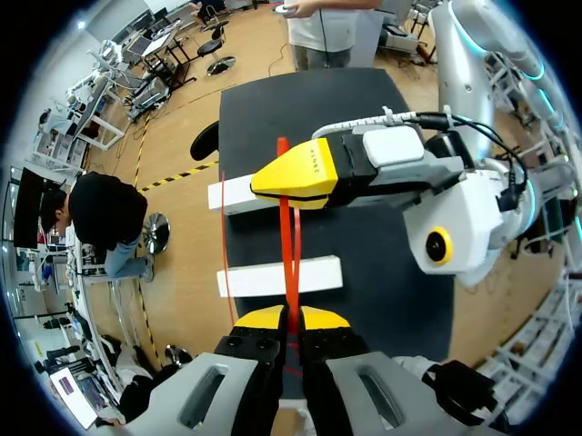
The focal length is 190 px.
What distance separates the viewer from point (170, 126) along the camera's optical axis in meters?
1.543

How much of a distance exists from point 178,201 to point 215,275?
2.334 ft

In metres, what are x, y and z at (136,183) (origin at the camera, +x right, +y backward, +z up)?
(-1.704, -1.517, 0.441)

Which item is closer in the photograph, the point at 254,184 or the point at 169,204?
the point at 254,184

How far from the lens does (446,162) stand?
0.082 m

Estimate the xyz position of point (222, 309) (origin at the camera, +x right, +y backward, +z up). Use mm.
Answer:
(-546, -1270, -632)

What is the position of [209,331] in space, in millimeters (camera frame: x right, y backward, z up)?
(-687, -1264, -852)

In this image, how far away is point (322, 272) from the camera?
391 millimetres

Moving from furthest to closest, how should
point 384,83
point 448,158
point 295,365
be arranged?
point 384,83, point 295,365, point 448,158

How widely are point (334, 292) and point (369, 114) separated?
1.859 ft

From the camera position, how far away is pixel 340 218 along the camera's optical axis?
20.09 inches

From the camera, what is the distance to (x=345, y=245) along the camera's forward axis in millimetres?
502

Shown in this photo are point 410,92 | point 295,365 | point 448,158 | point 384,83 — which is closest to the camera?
point 448,158

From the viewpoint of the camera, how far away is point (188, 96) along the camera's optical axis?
157.2cm

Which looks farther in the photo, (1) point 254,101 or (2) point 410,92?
(2) point 410,92

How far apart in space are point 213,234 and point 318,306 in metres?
1.094

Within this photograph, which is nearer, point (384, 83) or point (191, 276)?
point (384, 83)

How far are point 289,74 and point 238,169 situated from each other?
449mm

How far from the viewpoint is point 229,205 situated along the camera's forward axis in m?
0.435

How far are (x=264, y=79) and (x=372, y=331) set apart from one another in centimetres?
95.8

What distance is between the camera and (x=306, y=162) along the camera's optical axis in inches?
3.75

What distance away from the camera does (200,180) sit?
4.633 ft

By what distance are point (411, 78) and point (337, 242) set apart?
2.160 m
